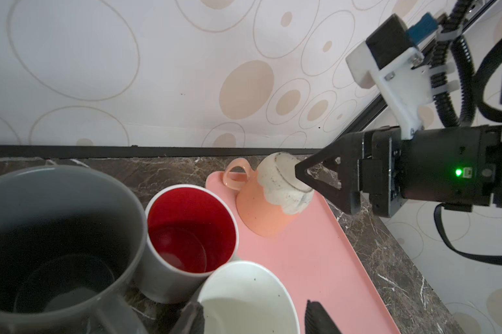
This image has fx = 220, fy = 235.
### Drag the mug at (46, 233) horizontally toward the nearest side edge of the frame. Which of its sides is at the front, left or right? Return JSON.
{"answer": "left"}

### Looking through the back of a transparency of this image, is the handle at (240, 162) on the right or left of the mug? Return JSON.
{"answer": "left"}

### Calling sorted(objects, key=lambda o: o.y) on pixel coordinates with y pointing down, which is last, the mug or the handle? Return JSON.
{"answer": "the mug"}

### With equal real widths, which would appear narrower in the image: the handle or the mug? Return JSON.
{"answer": "the handle"}

